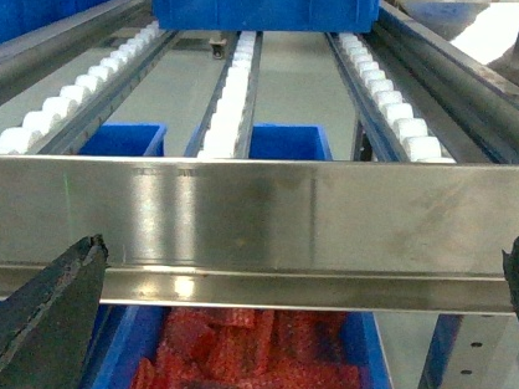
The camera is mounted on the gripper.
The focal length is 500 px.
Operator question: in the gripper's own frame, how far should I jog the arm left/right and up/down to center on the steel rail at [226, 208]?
2.8 cm left and 9.6 cm down
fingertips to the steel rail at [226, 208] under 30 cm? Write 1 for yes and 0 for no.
1
